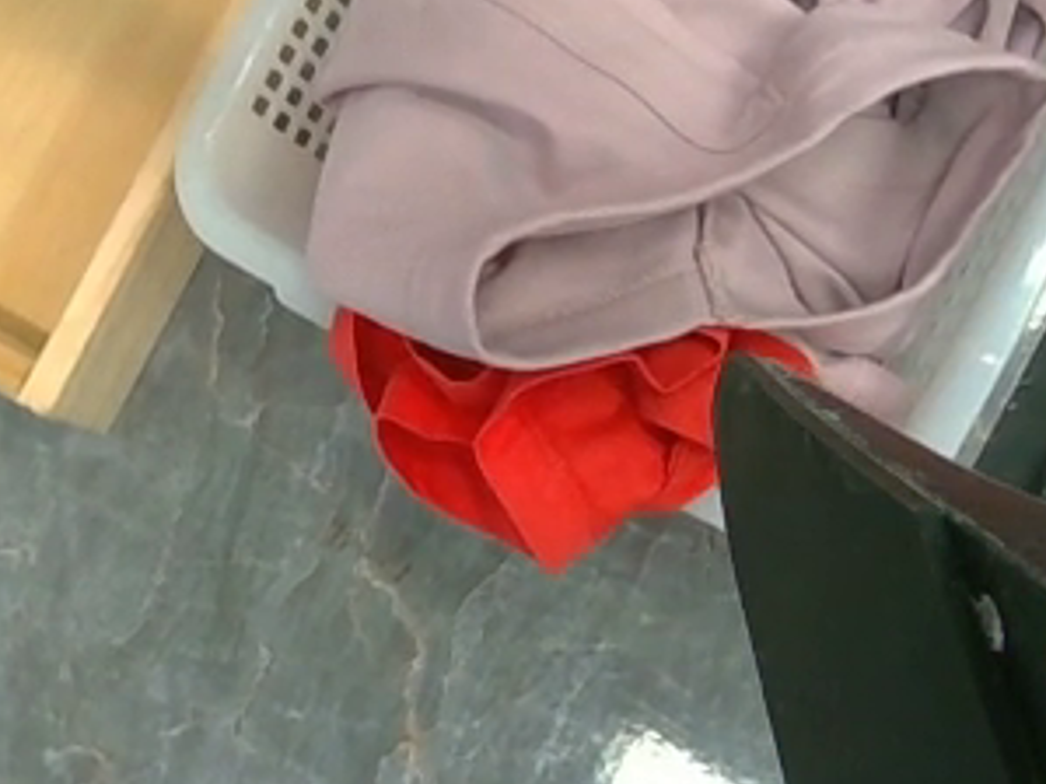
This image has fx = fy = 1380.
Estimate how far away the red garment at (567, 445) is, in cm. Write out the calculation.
Physical size ≈ 5.6 cm
Opposite edges: (562, 569), (571, 366)
Size in the image = √((571 − 562)² + (569 − 366)²) = 203 px
Distance = focal length × physical size / size in the image = 1380 × 5.6 / 203 = 38.1 cm
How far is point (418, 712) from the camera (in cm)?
50.5
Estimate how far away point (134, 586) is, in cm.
55.6
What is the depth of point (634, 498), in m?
0.379
